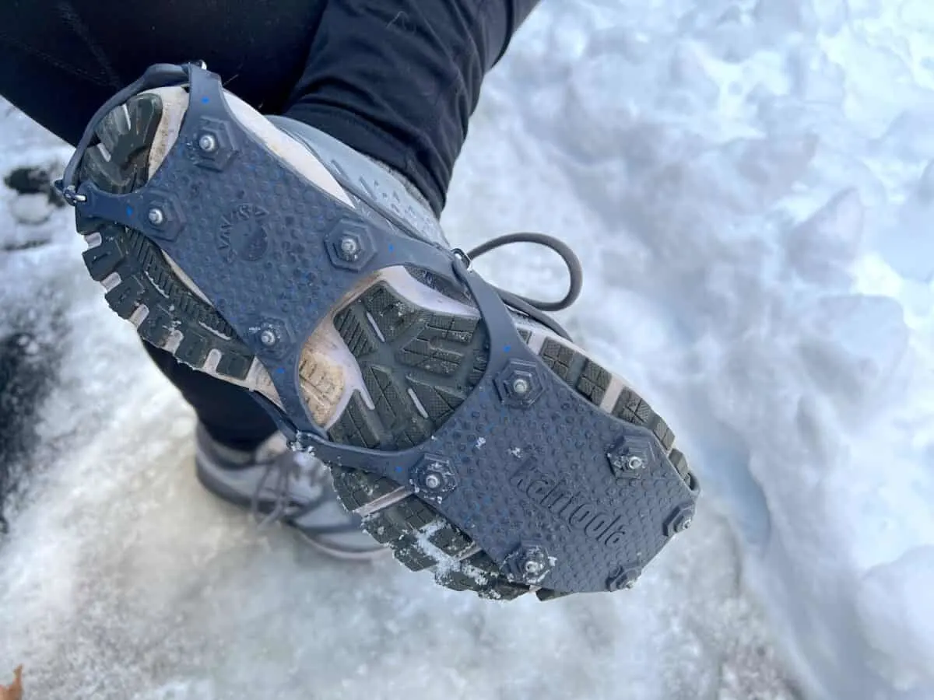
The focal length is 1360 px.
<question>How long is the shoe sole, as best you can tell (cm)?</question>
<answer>The estimated length of the shoe sole is 25.3 cm.</answer>
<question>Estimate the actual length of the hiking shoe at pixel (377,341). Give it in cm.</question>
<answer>The real-world length of the hiking shoe at pixel (377,341) comes to approximately 26.2 cm.</answer>
